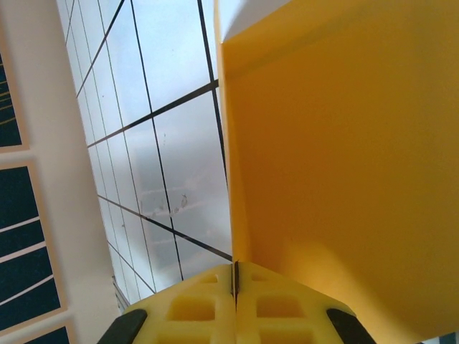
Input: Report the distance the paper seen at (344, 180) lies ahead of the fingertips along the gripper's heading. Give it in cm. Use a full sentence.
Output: The approach-axis offset between the TCP and the paper seen at (344, 180) is 1.3 cm.
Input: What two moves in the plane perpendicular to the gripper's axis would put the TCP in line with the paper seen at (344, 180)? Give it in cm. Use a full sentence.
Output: The in-plane displacement from the gripper axis to the paper seen at (344, 180) amounts to 3.5 cm right and 3.0 cm up.
